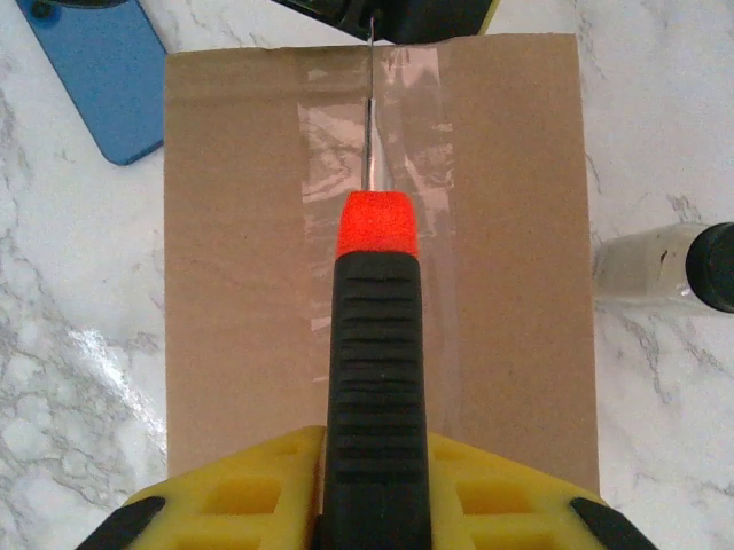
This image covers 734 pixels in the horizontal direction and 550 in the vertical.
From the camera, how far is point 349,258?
2.67 inches

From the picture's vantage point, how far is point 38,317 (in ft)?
0.988

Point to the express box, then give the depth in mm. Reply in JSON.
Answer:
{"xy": [252, 288], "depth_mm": 140}

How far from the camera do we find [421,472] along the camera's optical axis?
0.059m

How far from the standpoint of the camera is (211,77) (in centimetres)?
14.2

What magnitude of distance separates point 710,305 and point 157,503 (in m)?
0.244

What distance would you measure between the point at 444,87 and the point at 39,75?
31.0cm

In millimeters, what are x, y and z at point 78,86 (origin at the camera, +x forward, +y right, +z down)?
(302, -194, -130)

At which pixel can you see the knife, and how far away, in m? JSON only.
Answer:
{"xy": [374, 367], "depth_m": 0.063}

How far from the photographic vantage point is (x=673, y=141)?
1.022 ft

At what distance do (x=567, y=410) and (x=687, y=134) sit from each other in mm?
276

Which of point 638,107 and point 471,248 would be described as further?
point 638,107

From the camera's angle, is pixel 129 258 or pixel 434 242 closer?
pixel 434 242

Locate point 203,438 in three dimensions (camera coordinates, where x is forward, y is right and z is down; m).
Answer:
(0.138, -0.050, 0.049)

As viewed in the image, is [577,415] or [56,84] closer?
[577,415]

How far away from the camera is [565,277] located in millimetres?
141

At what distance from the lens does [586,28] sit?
1.029ft

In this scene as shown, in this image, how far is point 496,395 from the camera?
0.138m

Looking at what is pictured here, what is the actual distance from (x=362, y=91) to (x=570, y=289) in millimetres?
90
